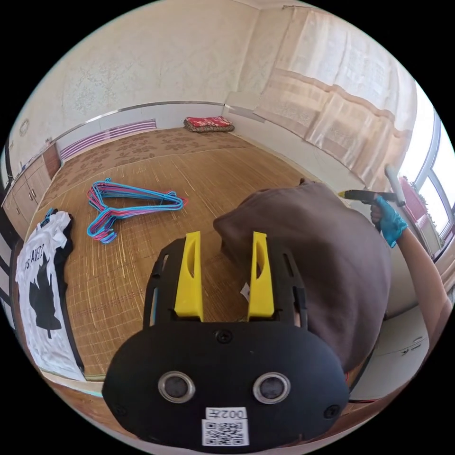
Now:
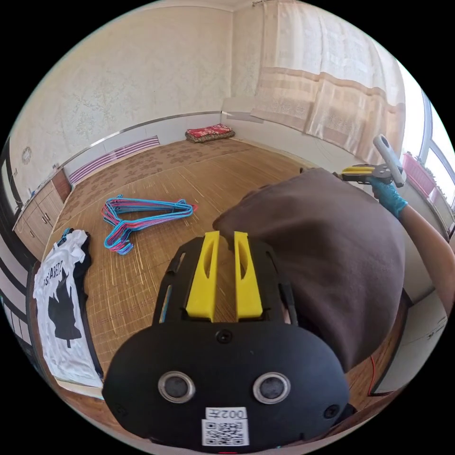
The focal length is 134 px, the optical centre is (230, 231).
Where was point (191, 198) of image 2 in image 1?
[182, 190]
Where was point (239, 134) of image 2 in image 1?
[238, 129]
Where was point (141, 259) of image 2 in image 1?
[123, 250]
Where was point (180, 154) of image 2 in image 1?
[176, 142]
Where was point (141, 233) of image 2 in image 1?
[125, 222]
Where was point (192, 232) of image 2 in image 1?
[179, 226]
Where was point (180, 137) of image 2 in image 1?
[178, 124]
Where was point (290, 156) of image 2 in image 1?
[286, 160]
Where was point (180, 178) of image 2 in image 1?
[173, 167]
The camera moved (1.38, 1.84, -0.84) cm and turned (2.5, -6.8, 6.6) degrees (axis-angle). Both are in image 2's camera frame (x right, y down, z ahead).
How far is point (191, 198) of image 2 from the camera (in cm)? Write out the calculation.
Match in image 1: (182, 190)
Lens distortion: small
Without the rotation = (182, 190) rotated by (-2.5, 6.8, -6.6) degrees = (196, 202)
Parallax in x = 196 - 191 = 5 px, too small to triangulate
Depth by eye ≈ 59.7 cm
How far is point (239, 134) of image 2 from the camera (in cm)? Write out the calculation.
Match in image 1: (238, 129)
Lens distortion: too large to triangulate
Depth by eye ≈ 149.3 cm
